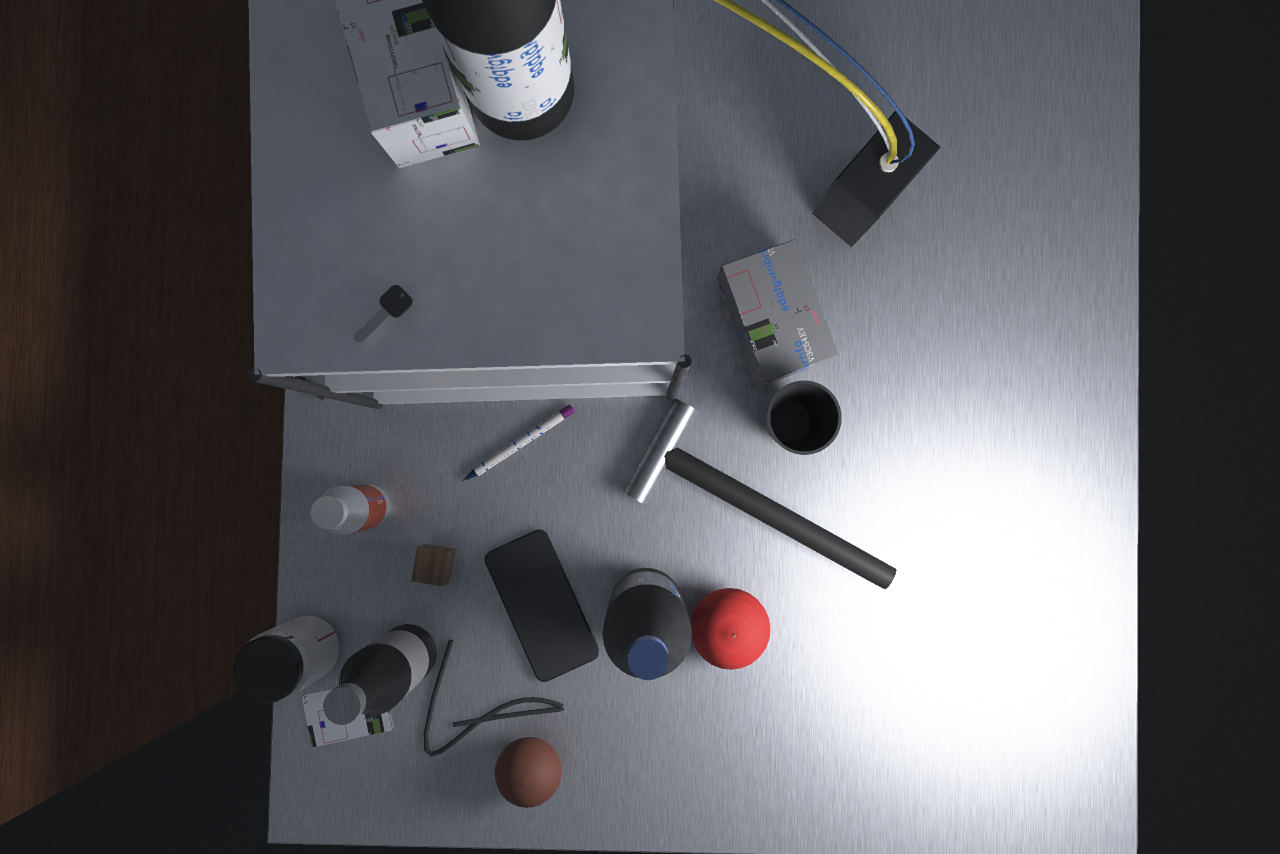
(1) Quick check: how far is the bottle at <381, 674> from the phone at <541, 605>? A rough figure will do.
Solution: approximately 8in
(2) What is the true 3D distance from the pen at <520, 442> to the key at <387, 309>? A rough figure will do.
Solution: approximately 14in
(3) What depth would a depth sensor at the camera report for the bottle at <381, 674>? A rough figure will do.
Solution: approximately 34in
